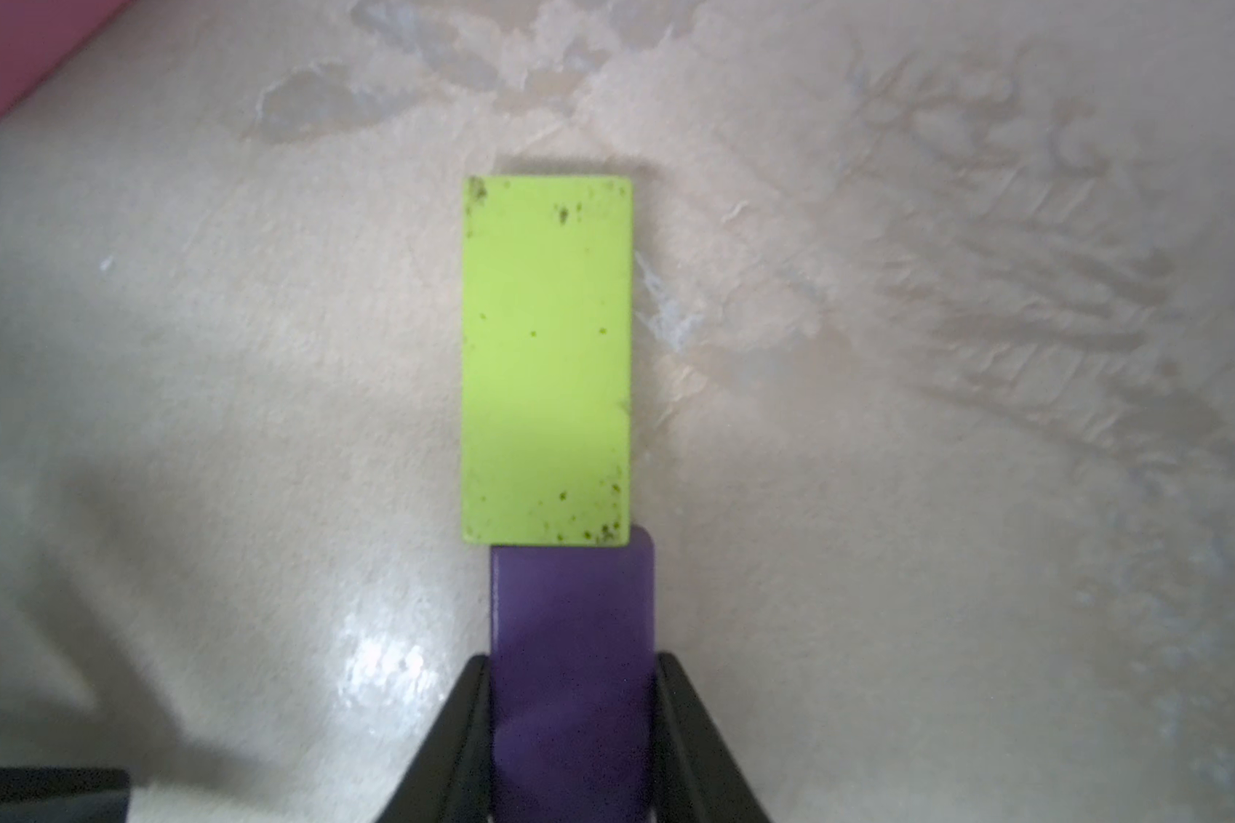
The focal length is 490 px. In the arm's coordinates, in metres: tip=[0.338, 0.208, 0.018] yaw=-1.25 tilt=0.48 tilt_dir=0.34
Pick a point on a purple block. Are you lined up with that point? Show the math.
Purple block: at (573, 608)
Going straight down, the gripper lands at: (578, 691)
Gap right in the picture ≈ 0.000 m
Gap up in the picture ≈ 0.018 m
Picture right, in the arm's axes = (cos(yaw), sin(yaw)) = (cos(-1.25), sin(-1.25)) = (0.315, -0.949)
Picture up, in the arm's axes = (-sin(yaw), cos(yaw)) = (0.949, 0.315)
Move = gap right × picture right + gap up × picture up = 0.000 × (0.315, -0.949) + 0.018 × (0.949, 0.315) = (0.017, 0.006) m
New position = tip + move = (0.338, 0.208) + (0.017, 0.006) = (0.355, 0.214) m
Length of the move = √(0.017² + 0.006²) = 0.018 m
Lined up (within 0.02 m)? 0.018 < 0.02, so yes
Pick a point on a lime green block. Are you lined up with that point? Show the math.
Lime green block: at (545, 359)
Going straight down, the gripper lands at: (578, 691)
Gap right in the picture ≈ -0.005 m
Gap up in the picture ≈ 0.060 m
Picture right, in the arm's axes = (cos(yaw), sin(yaw)) = (cos(-1.25), sin(-1.25)) = (0.315, -0.949)
Picture up, in the arm's axes = (-sin(yaw), cos(yaw)) = (0.949, 0.315)
Move = gap right × picture right + gap up × picture up = -0.005 × (0.315, -0.949) + 0.060 × (0.949, 0.315) = (0.055, 0.024) m
New position = tip + move = (0.338, 0.208) + (0.055, 0.024) = (0.393, 0.232) m
Length of the move = √(0.055² + 0.024²) = 0.060 m
Lined up (within 0.02 m)? 0.060 ≥ 0.02, so no
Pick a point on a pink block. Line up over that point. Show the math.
Pink block: at (0, 41)
Going straight down, the gripper lands at: (578, 691)
Gap right in the picture ≈ -0.110 m
Gap up in the picture ≈ 0.116 m
Picture right, in the arm's axes = (cos(yaw), sin(yaw)) = (cos(-1.25), sin(-1.25)) = (0.315, -0.949)
Picture up, in the arm's axes = (-sin(yaw), cos(yaw)) = (0.949, 0.315)
Move = gap right × picture right + gap up × picture up = -0.110 × (0.315, -0.949) + 0.116 × (0.949, 0.315) = (0.075, 0.141) m
New position = tip + move = (0.338, 0.208) + (0.075, 0.141) = (0.413, 0.349) m
Length of the move = √(0.075² + 0.141²) = 0.160 m
Already lined up (within 0.02 m)? 0.160 ≥ 0.02, so no
